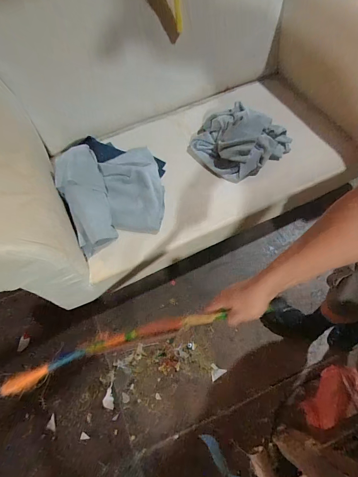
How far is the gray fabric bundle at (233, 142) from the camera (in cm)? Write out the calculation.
Endpoints: (211, 113), (276, 160)
Physical span ~ 33.0 cm
Span in pixels = sqrt((276 - 211)**2 + (160 - 113)**2) = 80 px
Focal length ~ 270 px
Depth = focal length * physical span / span in pixels = 270 * 33.0 / 80 = 111.4 cm
